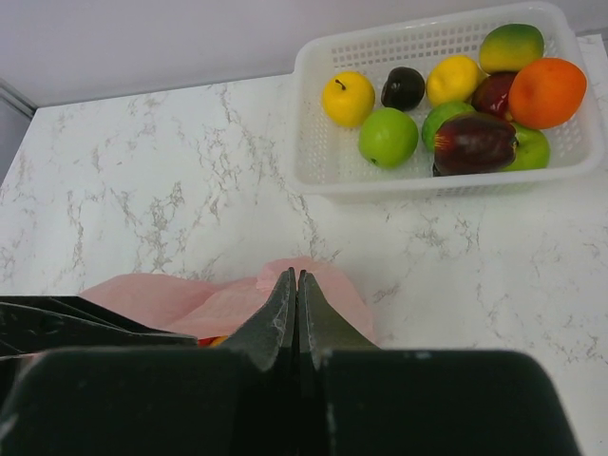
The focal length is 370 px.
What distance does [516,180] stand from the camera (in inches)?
15.34

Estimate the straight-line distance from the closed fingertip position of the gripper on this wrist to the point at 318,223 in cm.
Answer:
39.7

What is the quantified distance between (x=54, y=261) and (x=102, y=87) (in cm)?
39.0

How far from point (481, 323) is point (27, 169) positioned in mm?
887

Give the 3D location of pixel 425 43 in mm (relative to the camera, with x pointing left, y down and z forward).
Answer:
(-176, -266, 528)

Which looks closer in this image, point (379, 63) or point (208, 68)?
point (379, 63)

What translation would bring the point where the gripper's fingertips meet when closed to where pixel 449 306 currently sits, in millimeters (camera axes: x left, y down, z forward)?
(-183, 74, 304)

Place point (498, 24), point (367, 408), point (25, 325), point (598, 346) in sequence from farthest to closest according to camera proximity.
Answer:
1. point (498, 24)
2. point (598, 346)
3. point (25, 325)
4. point (367, 408)

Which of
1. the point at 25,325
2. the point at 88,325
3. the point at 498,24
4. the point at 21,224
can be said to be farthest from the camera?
the point at 21,224

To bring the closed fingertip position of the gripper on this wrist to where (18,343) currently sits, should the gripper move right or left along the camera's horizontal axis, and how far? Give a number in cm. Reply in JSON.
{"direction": "left", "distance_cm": 11.0}

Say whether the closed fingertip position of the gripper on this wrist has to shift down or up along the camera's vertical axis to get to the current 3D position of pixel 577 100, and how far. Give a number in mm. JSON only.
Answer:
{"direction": "up", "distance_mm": 156}

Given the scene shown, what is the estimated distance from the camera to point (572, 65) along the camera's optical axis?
0.385 metres

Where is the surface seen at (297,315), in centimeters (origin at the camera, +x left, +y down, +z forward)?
(0.1, 2.4, 10.1)

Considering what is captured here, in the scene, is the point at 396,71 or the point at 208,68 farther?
the point at 208,68

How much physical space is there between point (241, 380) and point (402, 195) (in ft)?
1.639

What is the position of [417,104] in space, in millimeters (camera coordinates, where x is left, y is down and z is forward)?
(-170, -184, 545)

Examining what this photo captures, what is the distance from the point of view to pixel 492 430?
0.030 meters

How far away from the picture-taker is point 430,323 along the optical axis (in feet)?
1.479

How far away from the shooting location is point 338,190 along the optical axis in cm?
44.0

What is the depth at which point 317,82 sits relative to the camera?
1.850ft

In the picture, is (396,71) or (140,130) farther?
(140,130)

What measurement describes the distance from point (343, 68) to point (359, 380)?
1.986 feet

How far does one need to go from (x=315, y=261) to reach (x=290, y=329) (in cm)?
42.6

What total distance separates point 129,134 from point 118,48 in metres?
0.157

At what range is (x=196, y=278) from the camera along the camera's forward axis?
0.560m

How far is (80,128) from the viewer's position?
77.7 centimetres

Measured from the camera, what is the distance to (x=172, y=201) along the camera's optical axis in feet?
2.072
